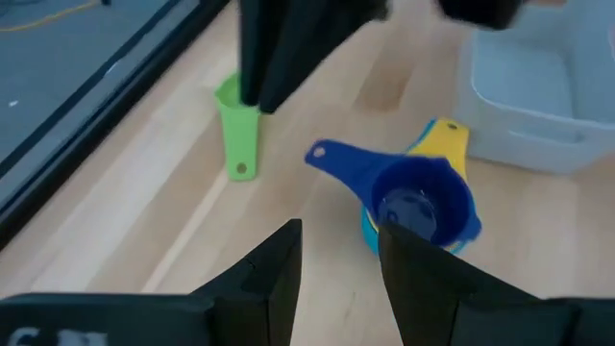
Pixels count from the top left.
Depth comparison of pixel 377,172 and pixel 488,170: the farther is pixel 488,170.
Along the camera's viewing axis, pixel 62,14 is 205.3 cm out.
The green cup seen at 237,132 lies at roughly 32.4 cm from the camera.
